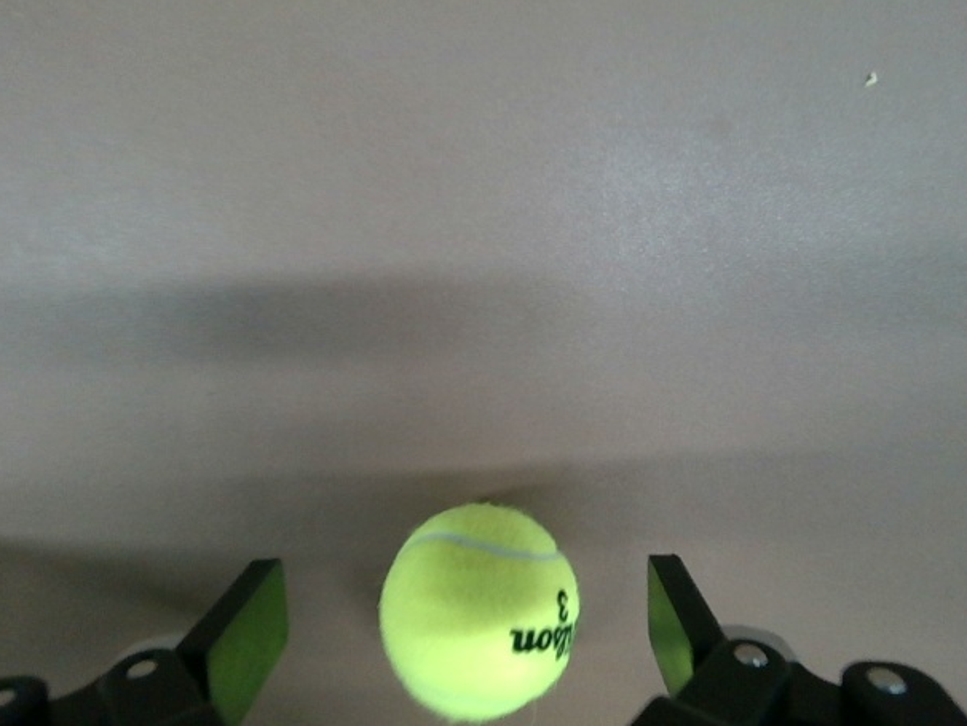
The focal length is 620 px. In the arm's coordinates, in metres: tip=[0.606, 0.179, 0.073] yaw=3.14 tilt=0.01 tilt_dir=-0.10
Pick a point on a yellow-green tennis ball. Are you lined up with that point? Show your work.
Yellow-green tennis ball: at (481, 591)
Where the gripper would land: (477, 493)
Offset right in the picture ~ 0.002 m
Offset up in the picture ~ -0.018 m
Picture right, in the arm's axes = (cos(yaw), sin(yaw)) = (cos(3.14), sin(3.14)) = (-1.000, 0.002)
Picture up, in the arm's axes = (-sin(yaw), cos(yaw)) = (-0.002, -1.000)
Move = offset right * picture right + offset up * picture up = 0.002 * (-1.000, 0.002) + (-0.018) * (-0.002, -1.000) = (-0.002, 0.018) m
Target = tip + move = (0.606, 0.179) + (-0.002, 0.018) = (0.604, 0.197) m
Length of the move = sqrt((-0.002)**2 + 0.018**2) = 0.018 m
Lined up (within 0.02 m)? 0.018 < 0.02, so yes
